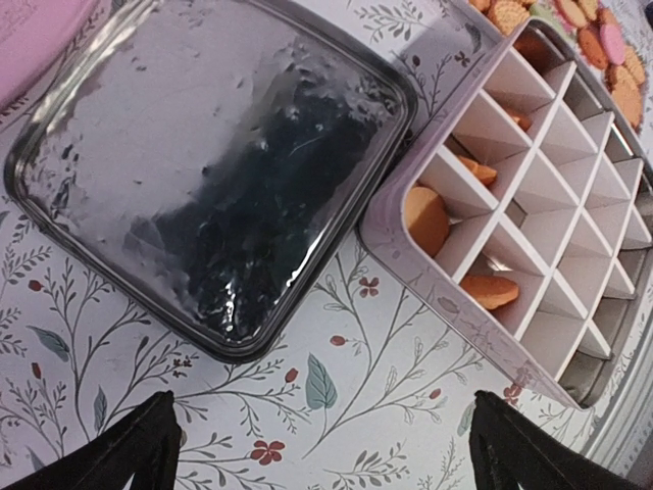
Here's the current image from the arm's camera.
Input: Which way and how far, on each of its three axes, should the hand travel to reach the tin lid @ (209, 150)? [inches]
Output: Left: 2.3 in, then up: 2.2 in, then forward: 4.3 in
